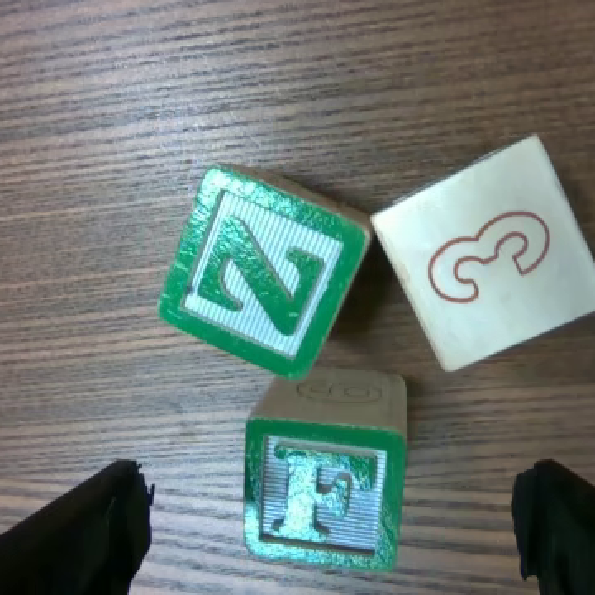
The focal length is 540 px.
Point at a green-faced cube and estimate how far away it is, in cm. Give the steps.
Pixel: (275, 245)
Edges: (184, 233), (341, 303)
Size in the image = √((341 − 184)² + (303 − 233)²) = 172 px
Actual size ≈ 2.9 cm
Distance = focal length × actual size ÷ size in the image = 540 × 2.9 ÷ 172 = 9.1 cm
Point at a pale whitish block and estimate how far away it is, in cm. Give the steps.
Pixel: (480, 237)
Edges: (406, 295), (575, 217)
Size in the image = √((575 − 406)² + (295 − 217)²) = 186 px
Actual size ≈ 2.9 cm
Distance = focal length × actual size ÷ size in the image = 540 × 2.9 ÷ 186 = 8.4 cm
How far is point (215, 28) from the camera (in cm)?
11.3
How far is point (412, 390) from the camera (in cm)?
12.5
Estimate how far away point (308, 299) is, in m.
0.09
